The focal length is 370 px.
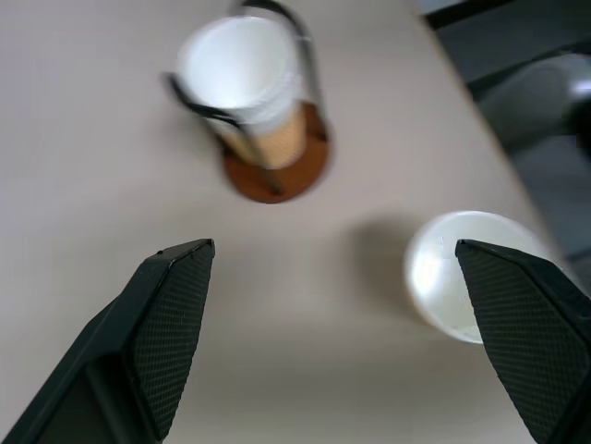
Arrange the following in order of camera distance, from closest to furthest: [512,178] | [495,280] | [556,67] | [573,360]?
1. [573,360]
2. [495,280]
3. [512,178]
4. [556,67]

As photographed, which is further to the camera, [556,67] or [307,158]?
[556,67]

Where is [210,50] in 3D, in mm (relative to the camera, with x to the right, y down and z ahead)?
(-58, -118, 246)

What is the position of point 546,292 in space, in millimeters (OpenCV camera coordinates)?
(48, 13, 69)

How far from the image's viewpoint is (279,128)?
25.9cm

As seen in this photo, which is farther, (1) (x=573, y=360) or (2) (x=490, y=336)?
(2) (x=490, y=336)

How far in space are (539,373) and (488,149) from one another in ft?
0.964

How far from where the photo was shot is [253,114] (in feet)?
0.749

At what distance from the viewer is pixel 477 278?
0.095 m

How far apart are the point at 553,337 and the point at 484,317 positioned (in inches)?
1.01

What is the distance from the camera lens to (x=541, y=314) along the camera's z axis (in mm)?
69

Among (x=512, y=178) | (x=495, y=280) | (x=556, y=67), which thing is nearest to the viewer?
(x=495, y=280)

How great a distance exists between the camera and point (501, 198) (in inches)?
11.96

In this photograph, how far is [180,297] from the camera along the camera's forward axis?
0.079 meters

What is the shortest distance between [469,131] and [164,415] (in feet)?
1.104

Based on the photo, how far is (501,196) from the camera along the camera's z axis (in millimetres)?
304

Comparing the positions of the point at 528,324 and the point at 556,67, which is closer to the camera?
the point at 528,324

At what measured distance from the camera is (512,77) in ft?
1.644

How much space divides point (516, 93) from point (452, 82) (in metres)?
0.207

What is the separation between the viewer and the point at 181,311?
7.8 cm

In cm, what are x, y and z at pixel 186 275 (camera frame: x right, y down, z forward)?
(-2.5, 1.2, 8.3)

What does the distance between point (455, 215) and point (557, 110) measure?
34.9 cm

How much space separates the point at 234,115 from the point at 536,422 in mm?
200
